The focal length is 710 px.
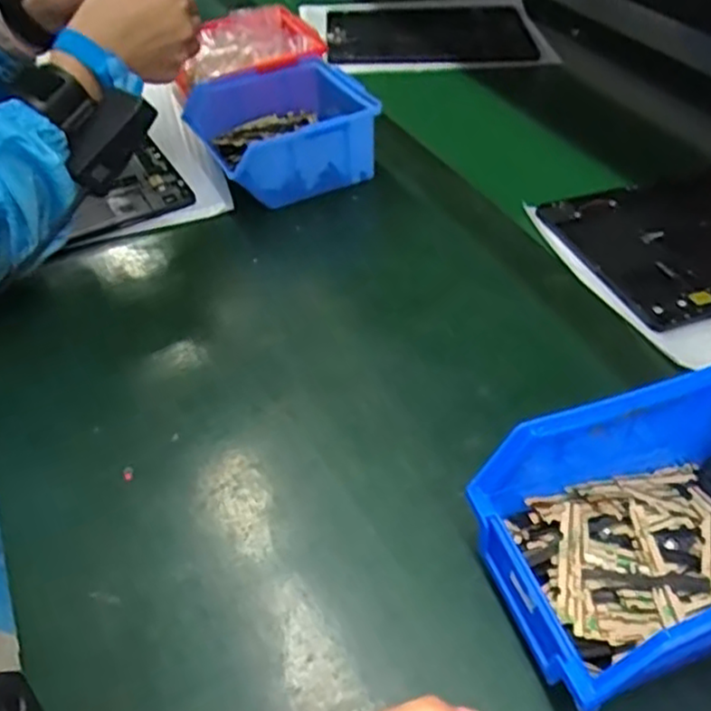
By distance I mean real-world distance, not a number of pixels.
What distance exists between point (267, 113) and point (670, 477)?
446mm

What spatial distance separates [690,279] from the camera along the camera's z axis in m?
0.504

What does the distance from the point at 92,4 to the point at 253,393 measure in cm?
31.5

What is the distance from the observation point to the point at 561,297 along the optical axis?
493mm

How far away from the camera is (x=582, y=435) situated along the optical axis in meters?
0.323

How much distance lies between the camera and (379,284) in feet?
1.725

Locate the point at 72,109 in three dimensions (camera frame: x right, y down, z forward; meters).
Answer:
(-0.186, -0.162, 0.469)

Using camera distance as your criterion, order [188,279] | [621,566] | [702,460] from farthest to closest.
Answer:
[188,279], [702,460], [621,566]

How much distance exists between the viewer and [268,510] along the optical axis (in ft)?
1.219

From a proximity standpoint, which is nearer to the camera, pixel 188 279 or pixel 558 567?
pixel 558 567

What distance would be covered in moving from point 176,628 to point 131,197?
0.383m

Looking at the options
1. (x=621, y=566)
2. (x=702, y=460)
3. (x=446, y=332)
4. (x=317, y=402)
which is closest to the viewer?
(x=621, y=566)

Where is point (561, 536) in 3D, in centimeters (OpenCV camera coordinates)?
(9.5, 8.4, 33.0)

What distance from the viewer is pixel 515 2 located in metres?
0.886

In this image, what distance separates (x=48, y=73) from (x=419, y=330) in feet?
1.020

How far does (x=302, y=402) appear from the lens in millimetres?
428

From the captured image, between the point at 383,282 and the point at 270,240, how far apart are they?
0.099 meters

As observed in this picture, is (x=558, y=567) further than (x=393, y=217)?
No

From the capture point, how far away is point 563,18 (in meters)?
0.845

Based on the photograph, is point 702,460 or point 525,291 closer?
point 702,460

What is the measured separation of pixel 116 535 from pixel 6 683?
0.456 feet

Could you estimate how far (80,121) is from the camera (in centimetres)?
47.5

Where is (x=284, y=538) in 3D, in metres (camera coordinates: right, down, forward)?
(-0.036, 0.093, 0.361)
